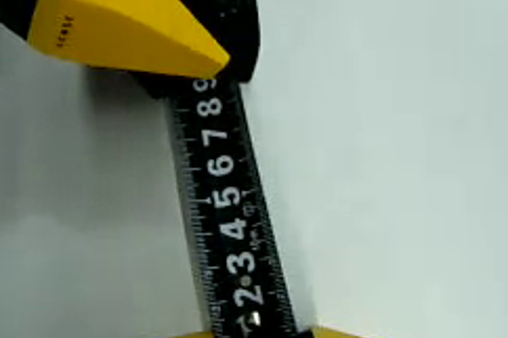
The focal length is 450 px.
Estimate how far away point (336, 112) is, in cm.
15.0
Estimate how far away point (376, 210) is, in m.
0.137
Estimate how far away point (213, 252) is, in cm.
11.2
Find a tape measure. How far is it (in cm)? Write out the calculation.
Position in the image: (238, 267)
Edges: (190, 235), (268, 219)
Apparent size = sqrt((268 - 190)**2 + (235 - 219)**2) = 80 px
True size ~ 2.1 cm
Depth = focal length * true size / apparent size = 450 * 2.1 / 80 = 11.8 cm
